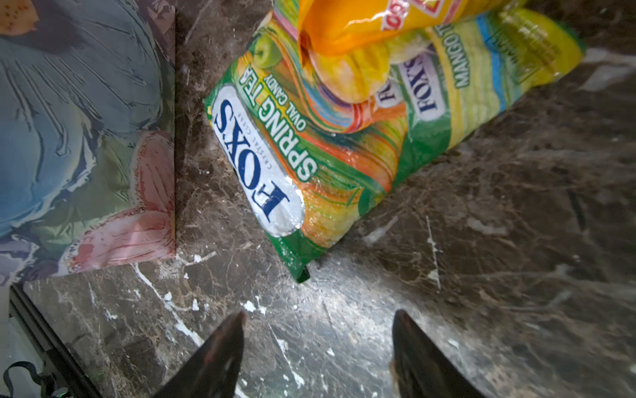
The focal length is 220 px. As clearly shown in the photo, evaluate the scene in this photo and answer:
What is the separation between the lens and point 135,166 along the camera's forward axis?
0.503 ft

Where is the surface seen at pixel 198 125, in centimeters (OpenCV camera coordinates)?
(-10.1, -5.6, 18.7)

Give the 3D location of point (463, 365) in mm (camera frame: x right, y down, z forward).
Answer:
(72, 78, 109)

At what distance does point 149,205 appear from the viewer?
168mm

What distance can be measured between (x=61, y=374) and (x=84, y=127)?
0.389 m

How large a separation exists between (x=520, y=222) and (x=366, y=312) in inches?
3.42

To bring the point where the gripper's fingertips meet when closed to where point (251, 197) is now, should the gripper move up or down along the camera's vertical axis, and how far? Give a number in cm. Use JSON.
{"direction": "up", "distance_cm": 5.0}

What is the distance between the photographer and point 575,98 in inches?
3.57

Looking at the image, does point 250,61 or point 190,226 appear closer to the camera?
point 250,61

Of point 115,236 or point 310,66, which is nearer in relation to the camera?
point 310,66

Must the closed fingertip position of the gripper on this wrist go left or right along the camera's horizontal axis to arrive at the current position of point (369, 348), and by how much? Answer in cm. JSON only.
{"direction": "right", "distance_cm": 3.1}

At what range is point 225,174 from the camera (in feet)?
0.576

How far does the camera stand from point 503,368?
0.336 ft

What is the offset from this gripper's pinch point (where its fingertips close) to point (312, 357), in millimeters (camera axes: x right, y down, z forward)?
(-3, 48, 52)

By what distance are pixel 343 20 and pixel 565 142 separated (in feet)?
0.338

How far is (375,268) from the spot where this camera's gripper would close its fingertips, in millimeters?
48

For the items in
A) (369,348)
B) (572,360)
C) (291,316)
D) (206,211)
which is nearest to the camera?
(572,360)

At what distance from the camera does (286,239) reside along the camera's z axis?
11.8cm

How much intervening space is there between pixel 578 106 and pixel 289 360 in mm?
199

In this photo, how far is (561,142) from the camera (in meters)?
0.092

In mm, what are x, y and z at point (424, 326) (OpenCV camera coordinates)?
(56, 64, 117)

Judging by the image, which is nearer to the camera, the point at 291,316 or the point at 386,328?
the point at 386,328

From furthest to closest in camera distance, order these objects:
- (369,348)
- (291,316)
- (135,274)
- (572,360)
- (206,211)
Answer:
1. (135,274)
2. (206,211)
3. (291,316)
4. (369,348)
5. (572,360)

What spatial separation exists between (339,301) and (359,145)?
0.295 feet

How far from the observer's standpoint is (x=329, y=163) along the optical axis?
103mm

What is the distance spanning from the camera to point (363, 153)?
0.099 meters

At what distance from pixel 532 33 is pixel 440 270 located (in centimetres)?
9.9
